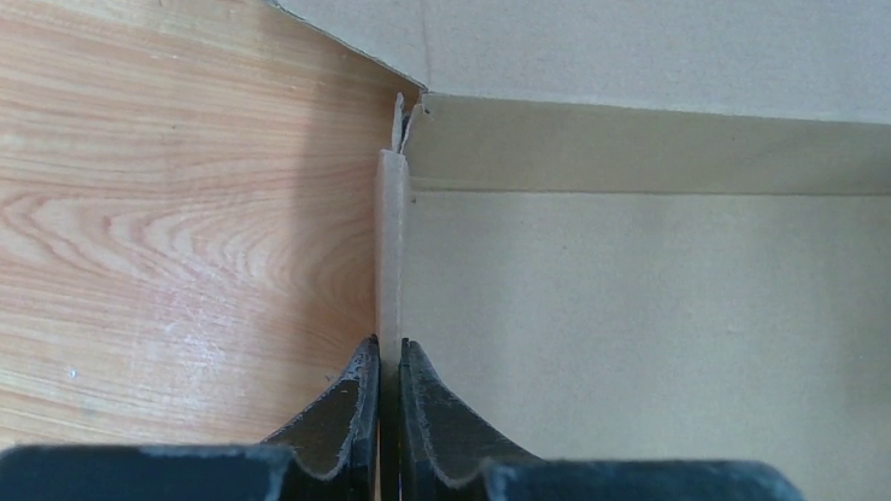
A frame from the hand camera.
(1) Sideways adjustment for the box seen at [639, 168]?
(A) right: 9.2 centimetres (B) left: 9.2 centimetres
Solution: A
